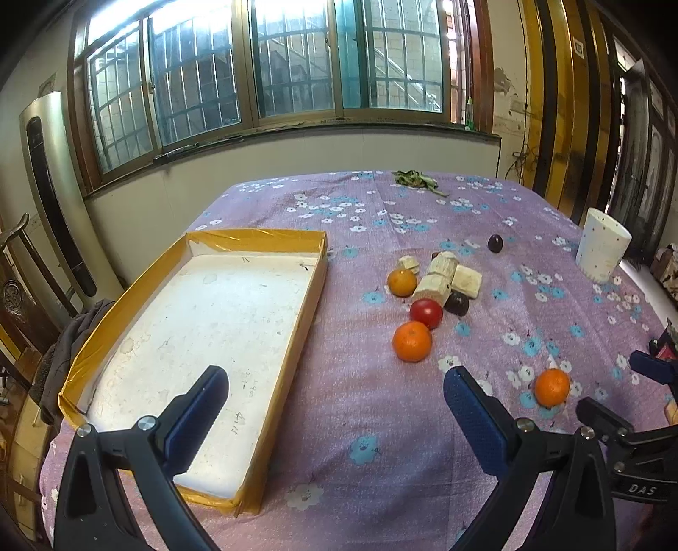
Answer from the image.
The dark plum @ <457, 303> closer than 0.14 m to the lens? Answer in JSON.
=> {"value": false}
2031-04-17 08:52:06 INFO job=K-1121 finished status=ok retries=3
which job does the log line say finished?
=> K-1121
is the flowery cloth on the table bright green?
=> no, it's purple
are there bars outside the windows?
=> yes, there are
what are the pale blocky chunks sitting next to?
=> they're next to some small round fruits, including a red one and a dark one.
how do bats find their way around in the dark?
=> many bats make high-pitched calls and listen for the echoes.
